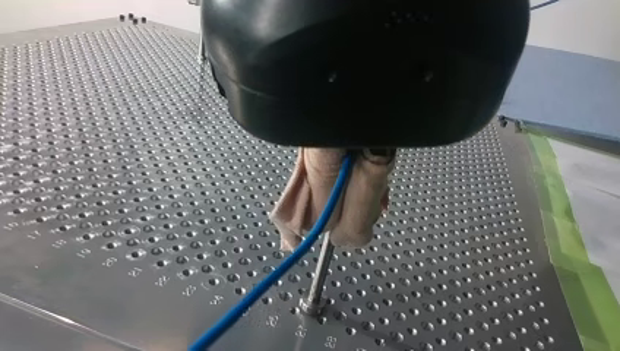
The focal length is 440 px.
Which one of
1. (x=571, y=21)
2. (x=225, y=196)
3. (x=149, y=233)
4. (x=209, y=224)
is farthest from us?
(x=571, y=21)

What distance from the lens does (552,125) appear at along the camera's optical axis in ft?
2.659

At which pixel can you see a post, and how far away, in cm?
[318, 287], 29.5 cm

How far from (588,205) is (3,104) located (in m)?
0.690

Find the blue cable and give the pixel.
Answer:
(293,259)

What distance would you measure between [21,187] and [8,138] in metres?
0.094

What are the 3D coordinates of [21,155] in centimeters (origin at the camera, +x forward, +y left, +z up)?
(39.7, 26.2, 3.0)

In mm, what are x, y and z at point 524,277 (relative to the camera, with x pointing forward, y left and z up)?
(392, -183, -77)

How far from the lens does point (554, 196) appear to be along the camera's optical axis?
55.7cm

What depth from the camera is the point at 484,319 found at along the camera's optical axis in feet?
1.087

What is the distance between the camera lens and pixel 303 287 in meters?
0.322

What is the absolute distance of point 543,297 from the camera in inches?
14.51

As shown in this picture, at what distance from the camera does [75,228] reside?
0.328m

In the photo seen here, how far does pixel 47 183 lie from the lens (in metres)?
0.370

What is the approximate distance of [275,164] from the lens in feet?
1.583

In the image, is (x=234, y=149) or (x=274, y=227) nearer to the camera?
(x=274, y=227)

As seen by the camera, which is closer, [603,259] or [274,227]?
[274,227]

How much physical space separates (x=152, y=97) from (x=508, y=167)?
0.485 meters

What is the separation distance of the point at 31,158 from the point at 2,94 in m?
0.157
